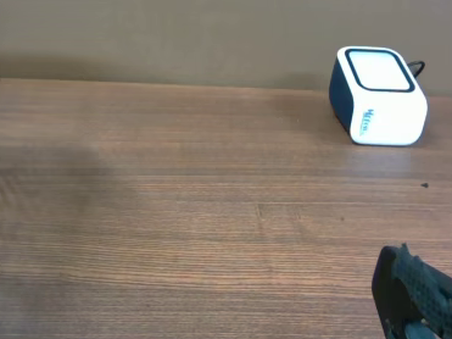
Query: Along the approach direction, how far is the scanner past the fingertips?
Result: 36.4 cm
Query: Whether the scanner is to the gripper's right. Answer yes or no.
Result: yes
